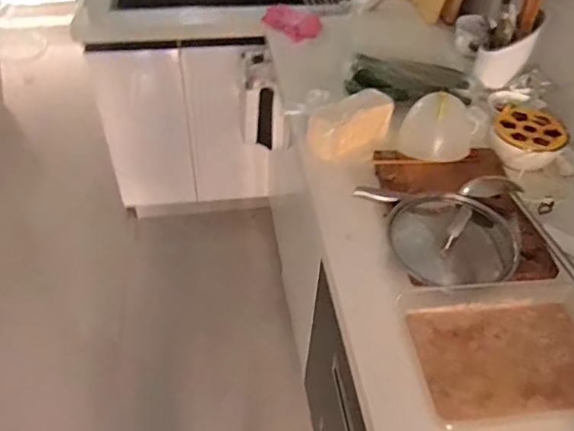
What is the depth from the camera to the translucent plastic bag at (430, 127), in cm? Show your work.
Edge pixels: (398, 129), (475, 129)
True span parallel to the image plane ≈ 15.6 cm
Apparent span = 475 − 398 = 77 px
Focal length ≈ 520 px
Distance from the camera = focal length × true span ÷ apparent span = 520 × 15.6 ÷ 77 = 105.4 cm
